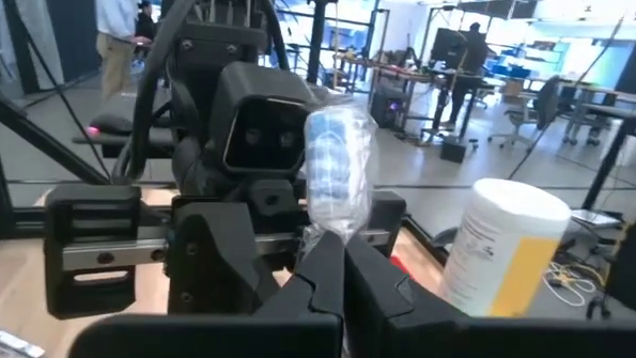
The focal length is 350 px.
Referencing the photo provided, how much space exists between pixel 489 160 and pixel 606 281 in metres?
2.47

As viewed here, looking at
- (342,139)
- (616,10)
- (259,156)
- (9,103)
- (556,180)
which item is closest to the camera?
(342,139)

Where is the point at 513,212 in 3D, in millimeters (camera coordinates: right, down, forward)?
(210, 36, 373)

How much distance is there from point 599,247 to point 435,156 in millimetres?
2060

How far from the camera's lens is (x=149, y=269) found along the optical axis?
1.668ft

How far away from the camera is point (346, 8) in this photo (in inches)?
196.92

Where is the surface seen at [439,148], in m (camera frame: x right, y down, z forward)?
(1.585, -0.402, 4.543)

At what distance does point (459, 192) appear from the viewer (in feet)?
10.76

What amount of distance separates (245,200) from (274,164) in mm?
25

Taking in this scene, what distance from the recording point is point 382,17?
4.99m

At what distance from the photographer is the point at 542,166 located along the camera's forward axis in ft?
14.31

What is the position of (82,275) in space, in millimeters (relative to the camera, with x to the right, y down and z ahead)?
(-102, 42, 147)

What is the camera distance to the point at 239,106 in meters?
0.16

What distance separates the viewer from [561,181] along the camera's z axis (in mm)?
3901

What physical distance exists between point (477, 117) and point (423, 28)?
1512mm

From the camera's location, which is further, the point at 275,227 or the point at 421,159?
the point at 421,159

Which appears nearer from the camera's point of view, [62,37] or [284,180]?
[284,180]

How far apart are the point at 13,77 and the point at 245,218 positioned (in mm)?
5470

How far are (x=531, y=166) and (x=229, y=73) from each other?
16.173ft

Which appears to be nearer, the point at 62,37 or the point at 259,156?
the point at 259,156

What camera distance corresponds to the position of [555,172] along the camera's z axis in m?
4.18

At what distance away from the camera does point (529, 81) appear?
480.6 cm

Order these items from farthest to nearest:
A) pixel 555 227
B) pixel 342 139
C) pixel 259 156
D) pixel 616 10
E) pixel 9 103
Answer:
pixel 616 10
pixel 9 103
pixel 555 227
pixel 259 156
pixel 342 139
